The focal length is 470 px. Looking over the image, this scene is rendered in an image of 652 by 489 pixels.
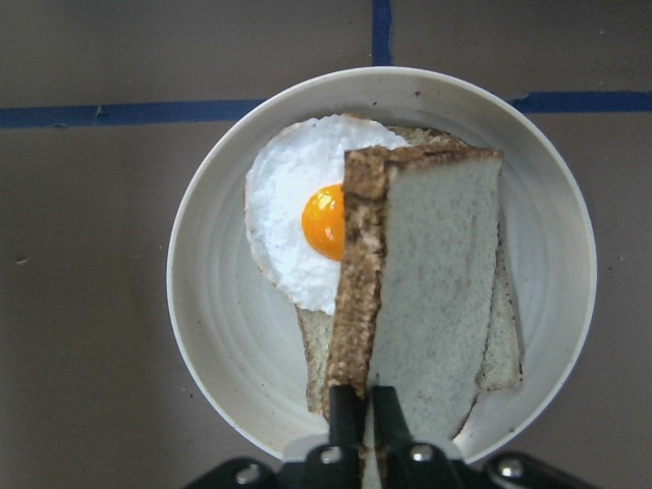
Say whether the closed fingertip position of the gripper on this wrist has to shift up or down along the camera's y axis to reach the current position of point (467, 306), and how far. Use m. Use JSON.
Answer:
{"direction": "up", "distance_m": 0.033}

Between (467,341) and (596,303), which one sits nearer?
(467,341)

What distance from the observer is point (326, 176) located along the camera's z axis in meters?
0.21

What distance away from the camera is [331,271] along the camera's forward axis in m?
0.22

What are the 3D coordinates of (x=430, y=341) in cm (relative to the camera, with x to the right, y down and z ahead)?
(3.7, 3.5, 17.2)

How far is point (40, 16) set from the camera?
0.743 ft

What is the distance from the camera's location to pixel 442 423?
0.20m

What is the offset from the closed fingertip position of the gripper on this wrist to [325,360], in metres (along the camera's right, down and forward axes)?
(-0.013, 0.000, 0.075)

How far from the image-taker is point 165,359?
25.8cm

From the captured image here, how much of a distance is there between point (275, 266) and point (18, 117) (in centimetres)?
15.0

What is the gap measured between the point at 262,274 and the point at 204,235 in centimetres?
3.3

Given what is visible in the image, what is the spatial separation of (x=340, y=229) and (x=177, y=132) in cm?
9.8

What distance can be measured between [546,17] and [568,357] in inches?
6.30

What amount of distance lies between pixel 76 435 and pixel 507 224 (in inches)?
10.27

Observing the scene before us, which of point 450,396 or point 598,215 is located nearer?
point 450,396

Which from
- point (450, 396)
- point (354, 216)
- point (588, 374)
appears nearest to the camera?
point (354, 216)

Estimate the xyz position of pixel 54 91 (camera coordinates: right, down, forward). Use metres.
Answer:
(-0.135, -0.076, 0.233)

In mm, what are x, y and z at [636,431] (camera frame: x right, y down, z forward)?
(170, 103, 260)

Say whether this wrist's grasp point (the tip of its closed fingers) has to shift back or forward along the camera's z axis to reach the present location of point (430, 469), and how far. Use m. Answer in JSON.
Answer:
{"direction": "back", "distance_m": 0.053}

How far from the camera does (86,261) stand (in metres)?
0.25

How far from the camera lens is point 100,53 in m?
0.23

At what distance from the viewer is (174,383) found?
10.26 inches

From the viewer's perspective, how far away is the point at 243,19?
225 millimetres

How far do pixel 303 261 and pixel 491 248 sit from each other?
3.23 inches

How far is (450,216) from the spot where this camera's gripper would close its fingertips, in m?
0.07

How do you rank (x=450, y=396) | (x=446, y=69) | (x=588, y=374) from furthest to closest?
(x=588, y=374) > (x=446, y=69) > (x=450, y=396)

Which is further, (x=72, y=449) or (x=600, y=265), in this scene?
(x=72, y=449)
